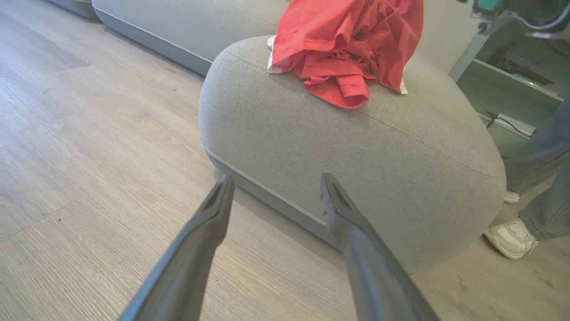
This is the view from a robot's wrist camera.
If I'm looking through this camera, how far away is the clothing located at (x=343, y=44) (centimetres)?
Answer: 32.2
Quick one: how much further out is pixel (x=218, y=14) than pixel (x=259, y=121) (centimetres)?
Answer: 42.6
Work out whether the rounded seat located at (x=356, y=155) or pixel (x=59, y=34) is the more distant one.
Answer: pixel (x=59, y=34)
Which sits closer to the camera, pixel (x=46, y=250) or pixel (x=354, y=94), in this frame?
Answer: pixel (x=354, y=94)
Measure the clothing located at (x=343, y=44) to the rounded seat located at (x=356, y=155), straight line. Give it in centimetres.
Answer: 17.1
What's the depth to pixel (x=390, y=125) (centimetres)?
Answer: 32.7
